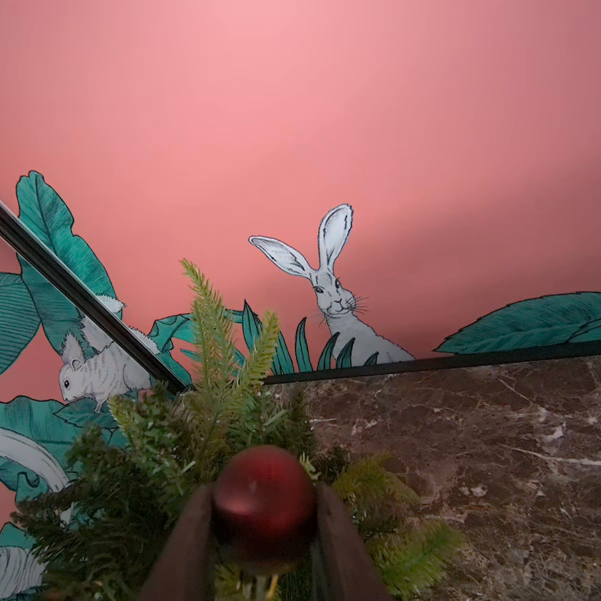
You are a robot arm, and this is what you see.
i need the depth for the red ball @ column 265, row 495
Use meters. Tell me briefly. The red ball @ column 265, row 495 lies at roughly 0.078 meters from the camera.
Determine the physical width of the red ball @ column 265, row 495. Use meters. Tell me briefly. Width-wise, the red ball @ column 265, row 495 comes in at 0.025 meters.
